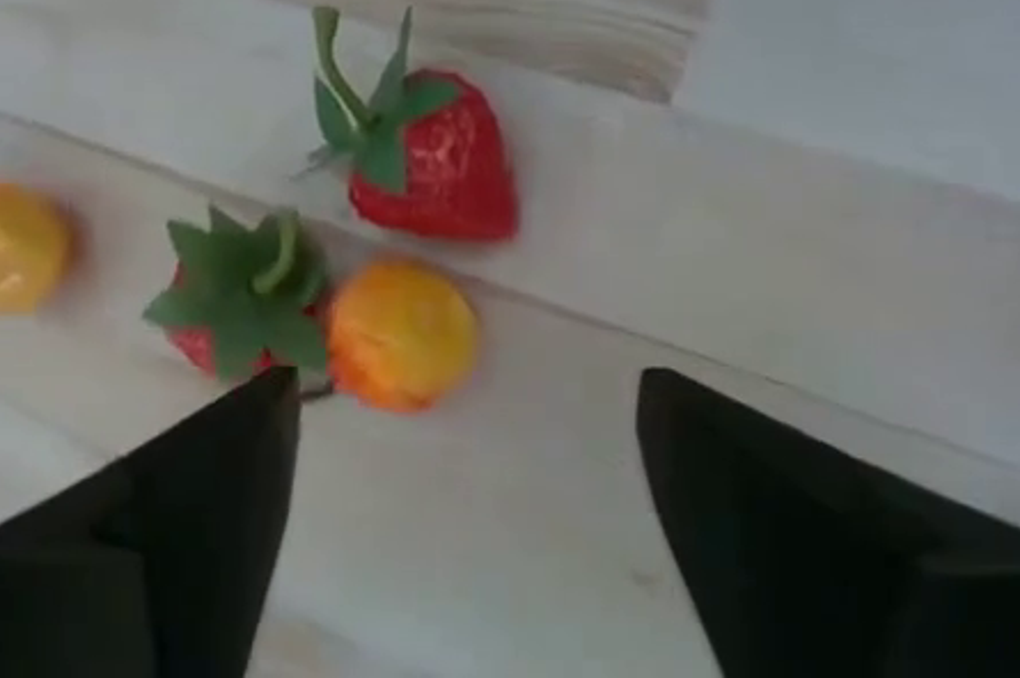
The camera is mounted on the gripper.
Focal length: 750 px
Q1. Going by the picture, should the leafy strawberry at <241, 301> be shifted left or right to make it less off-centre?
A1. Right

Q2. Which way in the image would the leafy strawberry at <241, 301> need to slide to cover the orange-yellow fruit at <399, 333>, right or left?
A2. Right

